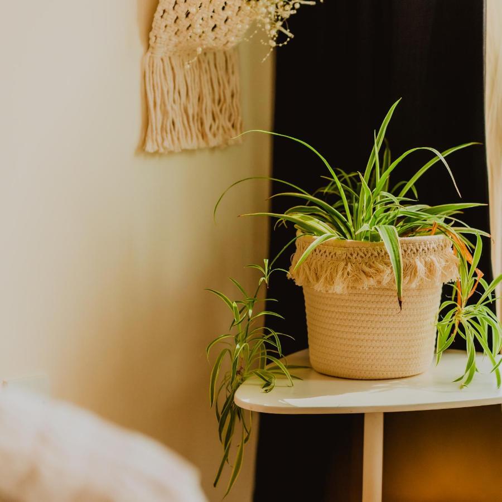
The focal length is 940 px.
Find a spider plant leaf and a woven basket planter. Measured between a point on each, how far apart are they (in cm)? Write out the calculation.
Spider plant leaf: at (324, 162), depth ≈ 122.5 cm
Woven basket planter: at (372, 305), depth ≈ 121.2 cm
Difference in the image plane ≈ 19.7 cm
Depth difference = 122.5 − 121.2 = 1.3 cm
Straight-line distance = √(difference in the image plane² + depth difference²) = √(19.7² + 1.3²) = 19.7 cm
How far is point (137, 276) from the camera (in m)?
1.319
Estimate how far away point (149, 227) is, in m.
1.330
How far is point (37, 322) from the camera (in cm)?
118.5
